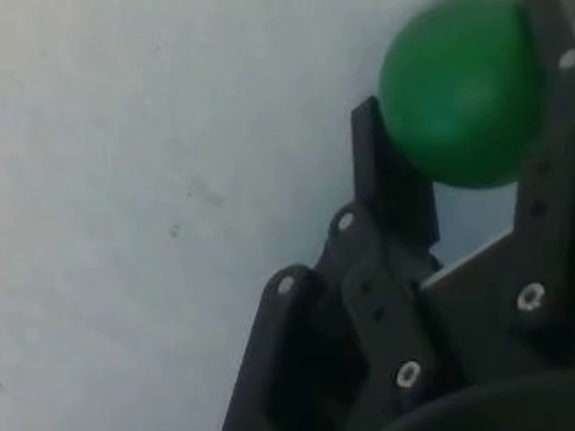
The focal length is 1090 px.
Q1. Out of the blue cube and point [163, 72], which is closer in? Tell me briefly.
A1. I can't answer that: there isn't a blue cube in the photo.

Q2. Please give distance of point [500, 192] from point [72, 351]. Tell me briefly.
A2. Somewhere around 5.4 inches.

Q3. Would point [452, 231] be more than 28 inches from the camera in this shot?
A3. No

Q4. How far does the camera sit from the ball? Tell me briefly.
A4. 9.2 inches or so.

